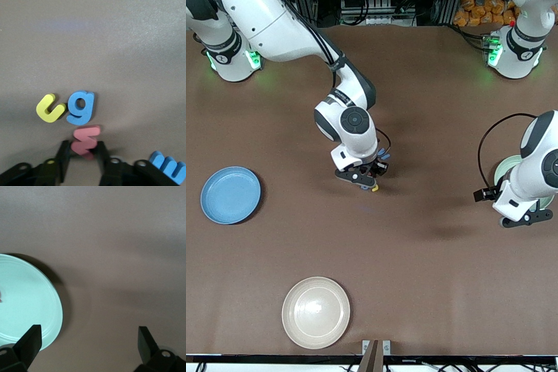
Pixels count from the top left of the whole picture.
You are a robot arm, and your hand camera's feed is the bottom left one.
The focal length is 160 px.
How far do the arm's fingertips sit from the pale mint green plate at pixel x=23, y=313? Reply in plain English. The gap between the jaw tips and the pale mint green plate at pixel x=23, y=313 is about 20.0 centimeters.
